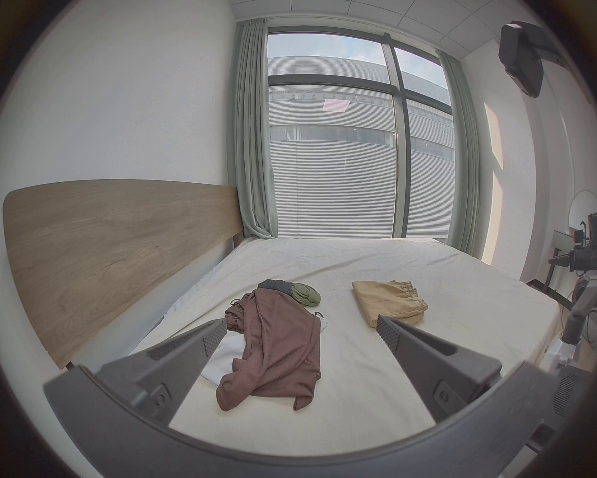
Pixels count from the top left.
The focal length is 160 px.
Which lies at the greater depth: point (316, 372) or point (170, 159)?
Point (170, 159) is deeper.
Distance of point (239, 324) from camera < 20cm?
No
Quick one: depth of point (434, 261), in centimeters?
The depth is 89.1cm.
Distance of point (259, 271) from the lens, in centimeters?
Its depth is about 83.5cm.
